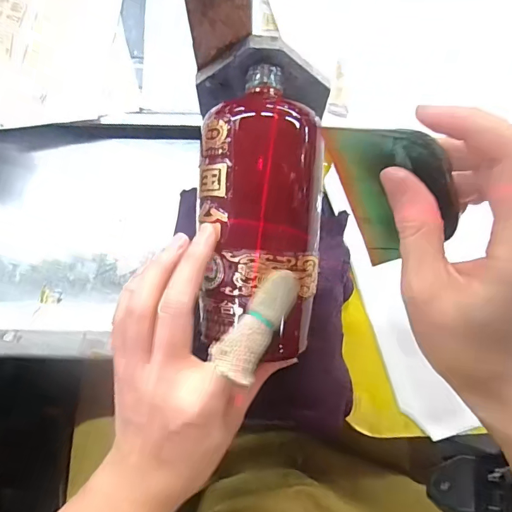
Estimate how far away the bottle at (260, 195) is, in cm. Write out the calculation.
Opposite edges: (271, 65), (264, 360)
True size ≈ 19.7 cm
Size in pixels = √((271 − 264)² + (360 − 65)²) = 295 px
Focal length ≈ 420 px
Depth = focal length × true size ÷ size in pixels = 420 × 19.7 ÷ 295 = 28.0 cm
